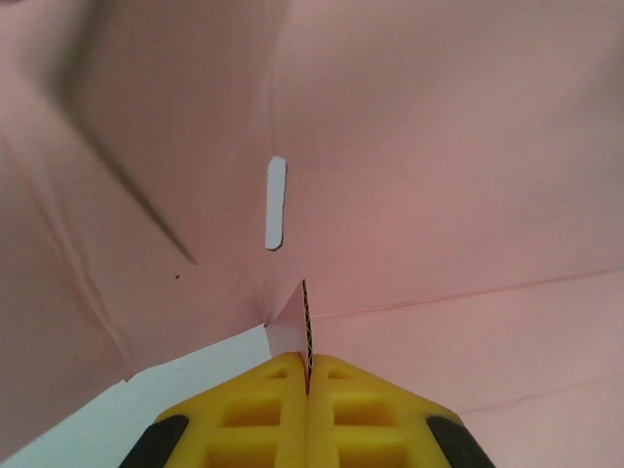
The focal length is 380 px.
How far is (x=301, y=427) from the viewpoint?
61mm

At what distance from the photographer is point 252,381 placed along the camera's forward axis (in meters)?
0.076

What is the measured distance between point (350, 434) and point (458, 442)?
16 millimetres

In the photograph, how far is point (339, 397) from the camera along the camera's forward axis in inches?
2.79

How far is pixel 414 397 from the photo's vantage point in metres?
0.070

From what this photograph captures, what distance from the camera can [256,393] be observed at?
72 mm

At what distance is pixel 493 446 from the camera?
14.7 centimetres

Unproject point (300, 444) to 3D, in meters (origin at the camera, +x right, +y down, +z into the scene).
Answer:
(-0.001, 0.031, 0.057)

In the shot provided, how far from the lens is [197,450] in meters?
0.055

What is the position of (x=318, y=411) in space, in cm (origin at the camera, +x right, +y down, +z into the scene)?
(0.2, 3.0, 6.5)

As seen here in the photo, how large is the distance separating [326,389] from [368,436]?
0.015 metres

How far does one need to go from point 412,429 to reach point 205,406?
0.116ft

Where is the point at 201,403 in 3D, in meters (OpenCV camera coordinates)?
(-0.019, 0.030, 0.068)

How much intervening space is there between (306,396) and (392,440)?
18mm

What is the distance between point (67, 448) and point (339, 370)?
139 mm

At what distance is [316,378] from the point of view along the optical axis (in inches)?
3.04

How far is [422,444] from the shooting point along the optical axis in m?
0.056
